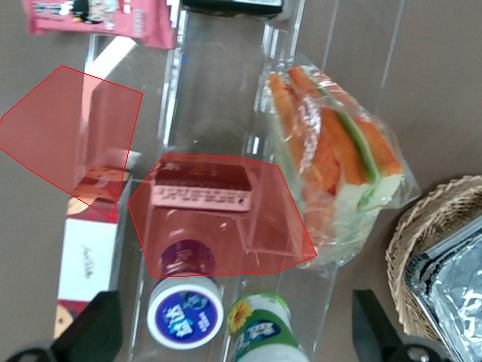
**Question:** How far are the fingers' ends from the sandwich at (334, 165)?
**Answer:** ~8 centimetres

